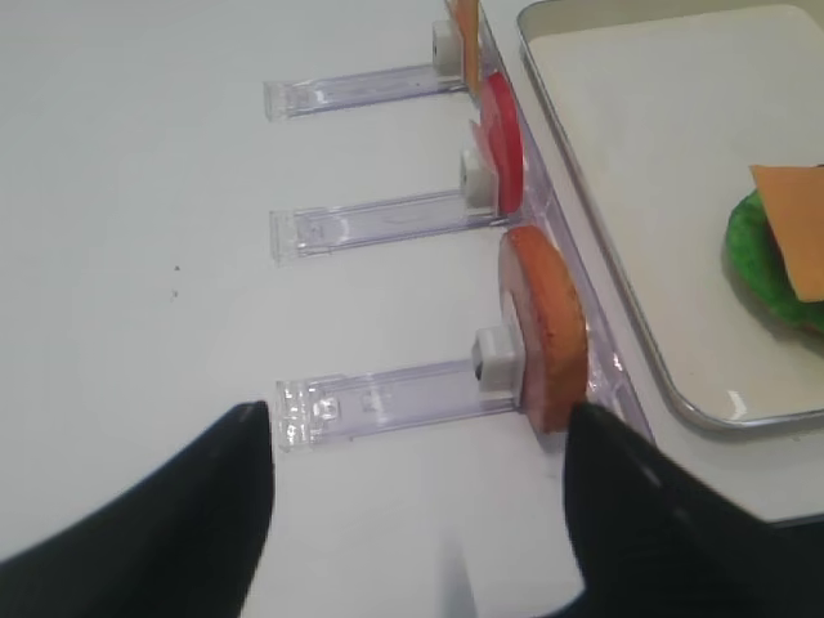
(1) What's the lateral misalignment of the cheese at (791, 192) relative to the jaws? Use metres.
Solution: Probably 0.203 metres to the right.
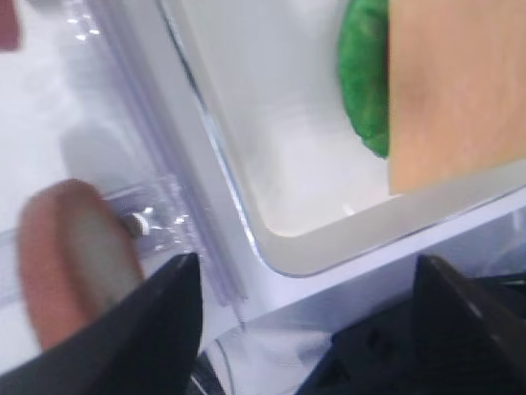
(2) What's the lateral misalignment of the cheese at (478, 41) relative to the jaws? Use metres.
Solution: Probably 0.069 metres to the right.
